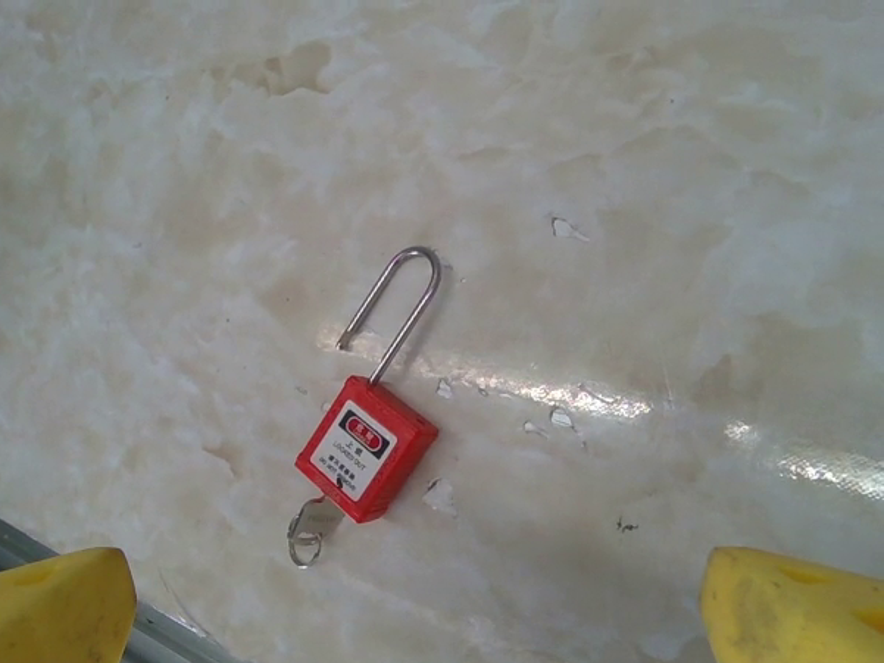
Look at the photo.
how far forward along the gripper's axis is the red padlock relative to the finger tips
Options: 9.3 inches | 4.6 inches
=> 4.6 inches
how far the silver key from gripper fingers
Options: 1.7 inches | 6.5 inches | 3.3 inches | 12.9 inches
=> 6.5 inches
is the red padlock on the gripper's right side
Options: No | Yes
=> No
